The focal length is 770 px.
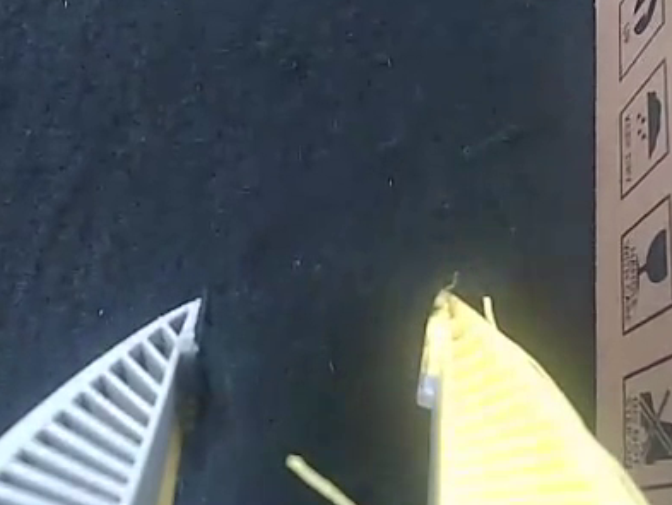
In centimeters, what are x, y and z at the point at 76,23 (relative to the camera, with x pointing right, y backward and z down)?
(-7.8, -22.9, -6.9)

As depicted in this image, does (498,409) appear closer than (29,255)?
Yes

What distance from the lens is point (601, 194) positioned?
20.2 centimetres

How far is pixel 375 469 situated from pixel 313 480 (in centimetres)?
1.4

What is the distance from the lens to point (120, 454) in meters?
0.10

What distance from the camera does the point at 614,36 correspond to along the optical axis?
20.9 centimetres

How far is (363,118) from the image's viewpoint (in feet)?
0.71

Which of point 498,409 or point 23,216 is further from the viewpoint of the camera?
point 23,216

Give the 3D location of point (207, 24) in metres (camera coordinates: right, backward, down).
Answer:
(-0.039, -0.229, -0.068)

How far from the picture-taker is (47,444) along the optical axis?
0.336ft

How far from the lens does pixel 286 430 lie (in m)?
0.18

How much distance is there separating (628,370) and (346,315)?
0.213 feet

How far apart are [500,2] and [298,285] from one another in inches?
4.36

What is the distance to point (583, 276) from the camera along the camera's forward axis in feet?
0.65

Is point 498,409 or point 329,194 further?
point 329,194

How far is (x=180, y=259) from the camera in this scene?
0.645 ft

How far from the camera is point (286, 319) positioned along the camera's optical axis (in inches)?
7.49

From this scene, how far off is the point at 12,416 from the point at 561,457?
0.429 ft

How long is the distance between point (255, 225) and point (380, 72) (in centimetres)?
6.0

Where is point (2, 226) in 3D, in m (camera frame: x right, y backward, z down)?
(-0.087, -0.199, -0.007)
